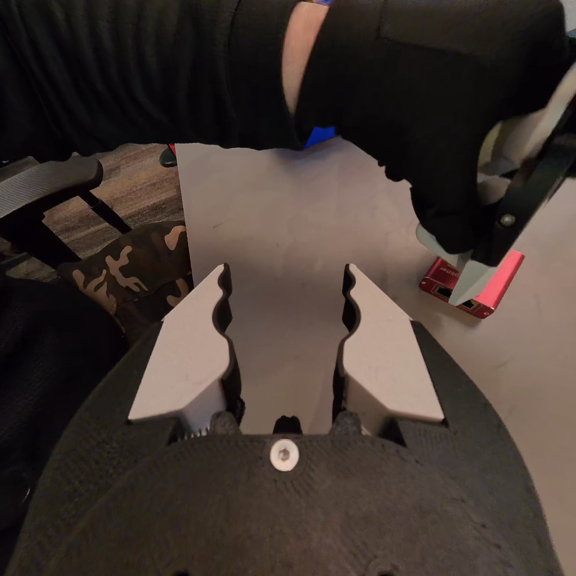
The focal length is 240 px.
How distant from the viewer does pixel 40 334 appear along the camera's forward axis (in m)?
0.211

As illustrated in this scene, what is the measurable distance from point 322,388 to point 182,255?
265 mm

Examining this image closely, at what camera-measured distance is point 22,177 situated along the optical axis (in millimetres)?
348

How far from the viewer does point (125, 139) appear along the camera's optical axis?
0.188m

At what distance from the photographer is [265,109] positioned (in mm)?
143

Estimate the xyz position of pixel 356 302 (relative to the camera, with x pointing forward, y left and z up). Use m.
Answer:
(0.101, -0.028, -0.006)

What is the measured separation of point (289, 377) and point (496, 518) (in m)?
0.187

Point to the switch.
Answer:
(498, 280)

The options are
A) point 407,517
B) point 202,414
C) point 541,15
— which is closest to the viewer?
point 407,517

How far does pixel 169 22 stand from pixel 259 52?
5.3cm

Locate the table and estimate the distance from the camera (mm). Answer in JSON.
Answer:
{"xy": [280, 218], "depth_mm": 322}

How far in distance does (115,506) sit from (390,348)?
0.249 feet

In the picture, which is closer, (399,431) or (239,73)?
(399,431)

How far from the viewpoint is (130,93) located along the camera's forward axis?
0.494ft

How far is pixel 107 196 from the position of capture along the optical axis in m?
1.742

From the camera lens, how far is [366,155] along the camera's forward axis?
0.345 m

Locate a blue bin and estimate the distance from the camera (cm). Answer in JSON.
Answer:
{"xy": [321, 135], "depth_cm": 36.7}

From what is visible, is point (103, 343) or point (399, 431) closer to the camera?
point (399, 431)

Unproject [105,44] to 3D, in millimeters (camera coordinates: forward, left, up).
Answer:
(137, 103, 138)

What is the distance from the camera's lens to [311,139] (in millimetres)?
367
